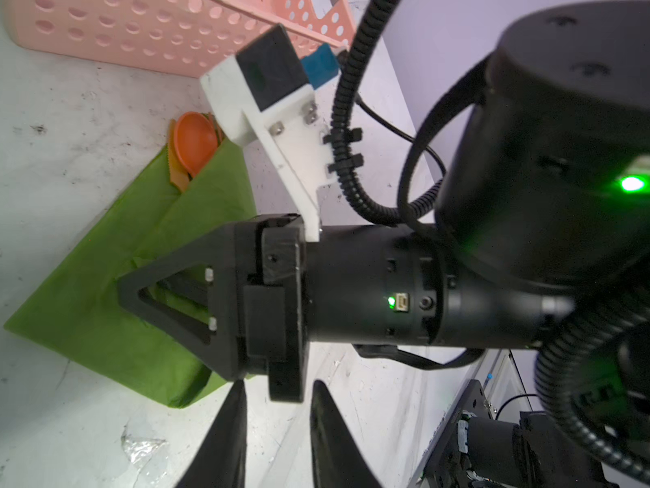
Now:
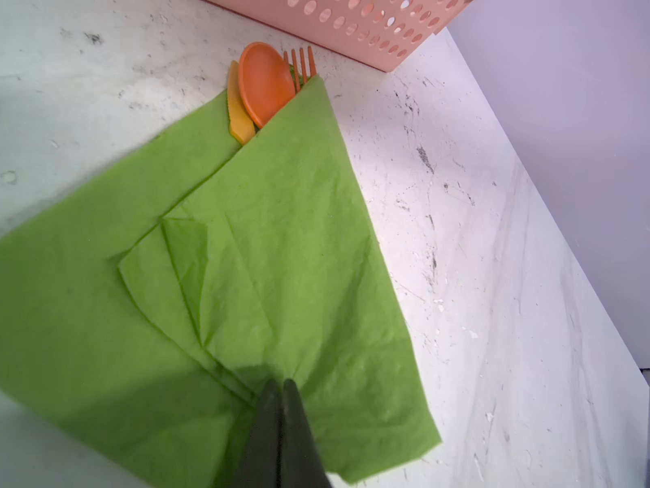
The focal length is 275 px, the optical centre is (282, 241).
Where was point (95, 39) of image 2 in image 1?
[40, 130]
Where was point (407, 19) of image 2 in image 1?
hidden
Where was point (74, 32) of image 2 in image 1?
[23, 128]
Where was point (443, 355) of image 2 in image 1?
hidden
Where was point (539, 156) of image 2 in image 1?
[442, 152]
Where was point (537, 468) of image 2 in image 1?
[367, 390]
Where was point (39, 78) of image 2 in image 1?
[4, 174]
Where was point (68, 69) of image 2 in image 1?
[23, 161]
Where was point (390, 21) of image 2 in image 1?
hidden
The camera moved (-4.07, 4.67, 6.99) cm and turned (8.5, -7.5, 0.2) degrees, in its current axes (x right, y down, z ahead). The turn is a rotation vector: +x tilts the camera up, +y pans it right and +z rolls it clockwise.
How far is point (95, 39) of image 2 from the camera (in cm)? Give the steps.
In image 1: (40, 130)
Lens distortion: small, but non-square pixels can throw off triangulation
Estimated depth ≈ 12.0 cm
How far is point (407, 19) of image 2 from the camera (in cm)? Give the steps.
In image 1: hidden, so can't triangulate
Estimated depth ≈ 22.4 cm
